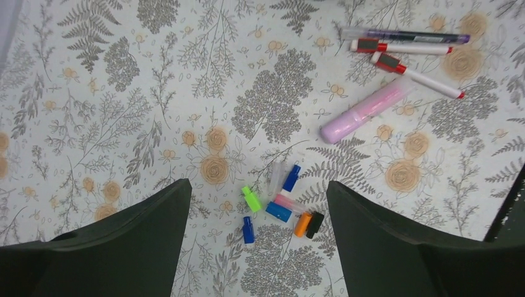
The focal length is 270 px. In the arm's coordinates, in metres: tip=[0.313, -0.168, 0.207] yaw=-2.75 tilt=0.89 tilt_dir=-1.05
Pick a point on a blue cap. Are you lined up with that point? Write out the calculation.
Blue cap: at (279, 211)
Spot straight below the gripper: (284, 167)
Gap right in the picture ≈ -0.006 m
Gap up in the picture ≈ -0.056 m
Picture right, in the arm's axes = (cos(yaw), sin(yaw)) = (cos(-2.75), sin(-2.75)) = (-0.924, -0.382)
Picture up, in the arm's axes = (-sin(yaw), cos(yaw)) = (0.382, -0.924)
Move = gap right × picture right + gap up × picture up = -0.006 × (-0.924, -0.382) + (-0.056) × (0.382, -0.924) = (-0.016, 0.054) m
Target = tip + move = (0.313, -0.168) + (-0.016, 0.054) = (0.297, -0.114) m
Distance to move = √((-0.016)² + 0.054²) = 0.056 m
Lined up (within 0.02 m)? 0.056 ≥ 0.02, so no
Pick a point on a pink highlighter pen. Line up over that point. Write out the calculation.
Pink highlighter pen: at (400, 88)
Spot straight below the gripper: (284, 167)
Gap right in the picture ≈ 0.134 m
Gap up in the picture ≈ 0.093 m
Picture right, in the arm's axes = (cos(yaw), sin(yaw)) = (cos(-2.75), sin(-2.75)) = (-0.924, -0.382)
Picture up, in the arm's axes = (-sin(yaw), cos(yaw)) = (0.382, -0.924)
Move = gap right × picture right + gap up × picture up = 0.134 × (-0.924, -0.382) + 0.093 × (0.382, -0.924) = (-0.088, -0.137) m
Target = tip + move = (0.313, -0.168) + (-0.088, -0.137) = (0.225, -0.305) m
Distance to move = √((-0.088)² + (-0.137)²) = 0.163 m
Already lined up (within 0.02 m)? 0.163 ≥ 0.02, so no
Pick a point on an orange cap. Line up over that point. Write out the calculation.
Orange cap: at (305, 219)
Spot straight below the gripper: (284, 167)
Gap right in the picture ≈ 0.026 m
Gap up in the picture ≈ -0.065 m
Picture right, in the arm's axes = (cos(yaw), sin(yaw)) = (cos(-2.75), sin(-2.75)) = (-0.924, -0.382)
Picture up, in the arm's axes = (-sin(yaw), cos(yaw)) = (0.382, -0.924)
Move = gap right × picture right + gap up × picture up = 0.026 × (-0.924, -0.382) + (-0.065) × (0.382, -0.924) = (-0.049, 0.050) m
Target = tip + move = (0.313, -0.168) + (-0.049, 0.050) = (0.264, -0.118) m
Distance to move = √((-0.049)² + 0.050²) = 0.070 m
Already lined up (within 0.02 m)? 0.070 ≥ 0.02, so no
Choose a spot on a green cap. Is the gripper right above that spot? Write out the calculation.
Green cap: at (252, 200)
Spot straight below the gripper: (284, 167)
Gap right in the picture ≈ -0.041 m
Gap up in the picture ≈ -0.044 m
Picture right, in the arm's axes = (cos(yaw), sin(yaw)) = (cos(-2.75), sin(-2.75)) = (-0.924, -0.382)
Picture up, in the arm's axes = (-sin(yaw), cos(yaw)) = (0.382, -0.924)
Move = gap right × picture right + gap up × picture up = -0.041 × (-0.924, -0.382) + (-0.044) × (0.382, -0.924) = (0.021, 0.056) m
Target = tip + move = (0.313, -0.168) + (0.021, 0.056) = (0.334, -0.112) m
Distance to move = √(0.021² + 0.056²) = 0.060 m
Lined up (within 0.02 m)? 0.060 ≥ 0.02, so no
